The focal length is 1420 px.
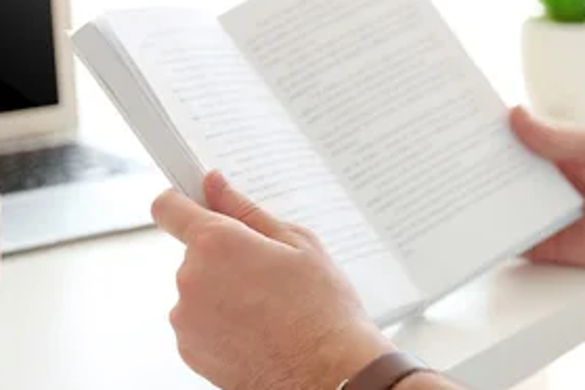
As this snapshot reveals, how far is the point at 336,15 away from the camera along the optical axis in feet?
2.99

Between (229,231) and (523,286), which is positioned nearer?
(229,231)

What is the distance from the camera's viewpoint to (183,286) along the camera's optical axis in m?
0.74

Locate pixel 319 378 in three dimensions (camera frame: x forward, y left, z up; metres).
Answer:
(0.69, -0.01, -0.09)

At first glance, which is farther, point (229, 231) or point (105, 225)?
point (105, 225)

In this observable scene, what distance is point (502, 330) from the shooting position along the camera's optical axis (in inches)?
32.8

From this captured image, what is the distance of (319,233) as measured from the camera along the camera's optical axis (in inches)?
31.7

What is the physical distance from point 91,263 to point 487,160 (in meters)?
0.27

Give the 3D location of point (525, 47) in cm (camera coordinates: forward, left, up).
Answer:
(134, -22, 14)

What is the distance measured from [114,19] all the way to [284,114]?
13cm

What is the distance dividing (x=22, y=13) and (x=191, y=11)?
0.39 metres

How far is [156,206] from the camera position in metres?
0.77

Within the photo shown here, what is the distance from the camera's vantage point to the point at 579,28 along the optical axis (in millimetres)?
1299

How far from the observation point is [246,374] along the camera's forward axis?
2.33 feet

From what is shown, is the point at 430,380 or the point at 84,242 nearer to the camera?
the point at 430,380

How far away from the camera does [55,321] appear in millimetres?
838

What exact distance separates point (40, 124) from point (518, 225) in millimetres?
485

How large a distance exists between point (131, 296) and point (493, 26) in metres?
1.39

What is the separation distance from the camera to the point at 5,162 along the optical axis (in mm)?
1140

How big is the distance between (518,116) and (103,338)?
1.05 ft

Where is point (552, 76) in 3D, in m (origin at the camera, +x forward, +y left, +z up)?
(1.31, -0.24, 0.11)
